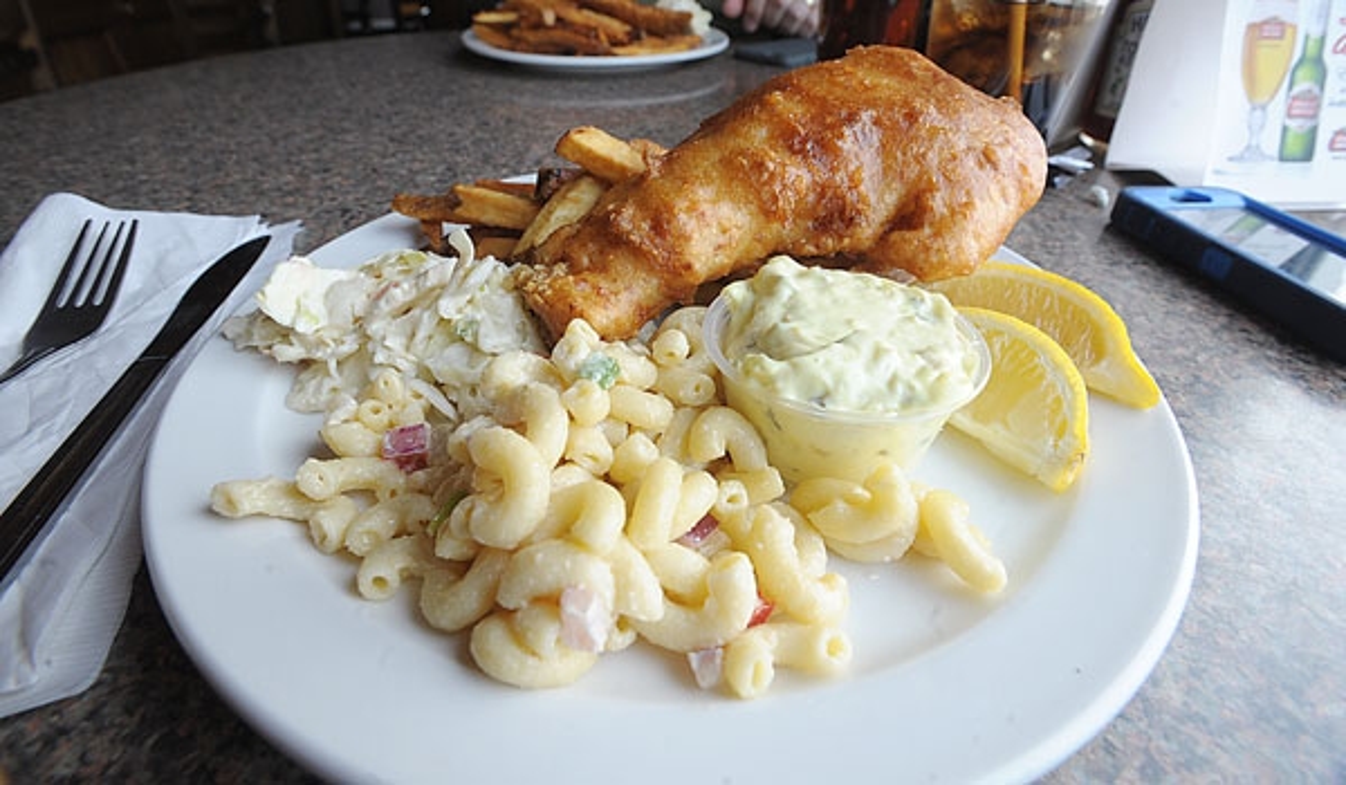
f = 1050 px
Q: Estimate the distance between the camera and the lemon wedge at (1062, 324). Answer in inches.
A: 10.6
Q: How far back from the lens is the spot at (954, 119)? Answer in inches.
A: 11.0
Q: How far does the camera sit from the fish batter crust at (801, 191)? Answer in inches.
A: 10.6
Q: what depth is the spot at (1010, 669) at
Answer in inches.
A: 7.2
